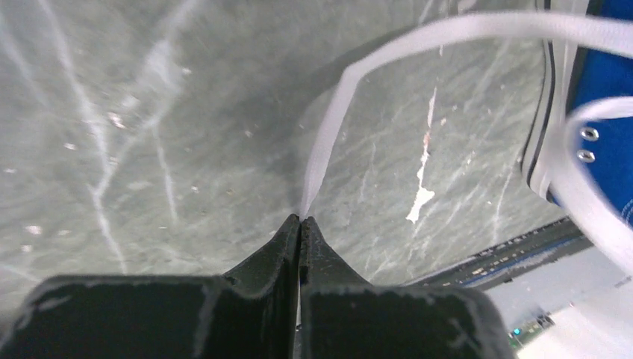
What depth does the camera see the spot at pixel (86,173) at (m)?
About 0.128 meters.
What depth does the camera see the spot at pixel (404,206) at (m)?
About 0.222 meters.
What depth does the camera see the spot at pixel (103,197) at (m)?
About 0.138 meters.
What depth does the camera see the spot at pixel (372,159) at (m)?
About 0.178 meters.
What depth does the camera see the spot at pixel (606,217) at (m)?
About 0.189 meters.
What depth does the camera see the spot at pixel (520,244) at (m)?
About 0.352 meters.
